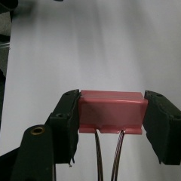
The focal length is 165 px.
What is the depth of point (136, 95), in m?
0.091
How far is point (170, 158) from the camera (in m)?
0.067
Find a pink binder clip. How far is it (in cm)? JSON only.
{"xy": [111, 111], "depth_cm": 8.6}
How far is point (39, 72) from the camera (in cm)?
25.0
